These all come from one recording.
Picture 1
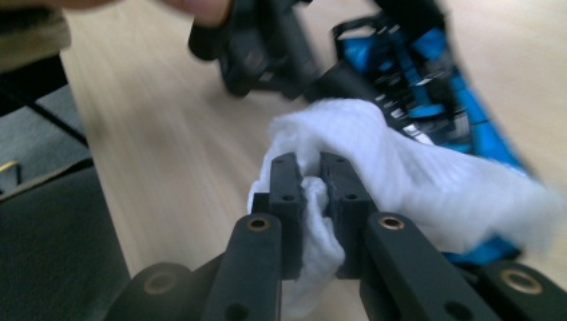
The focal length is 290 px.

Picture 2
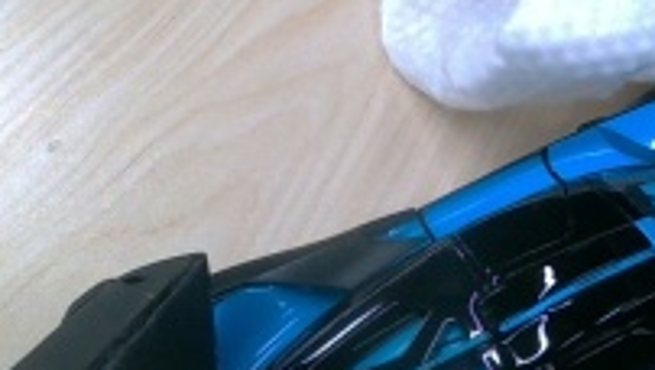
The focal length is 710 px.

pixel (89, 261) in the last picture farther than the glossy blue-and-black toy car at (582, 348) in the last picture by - 5.9 cm.
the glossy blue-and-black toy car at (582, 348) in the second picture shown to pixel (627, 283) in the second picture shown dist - 1.2 cm.
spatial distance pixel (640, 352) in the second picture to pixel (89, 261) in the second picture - 10.7 cm.
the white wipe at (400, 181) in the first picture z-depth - 8.6 cm.
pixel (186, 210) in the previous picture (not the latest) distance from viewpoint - 16.3 cm.
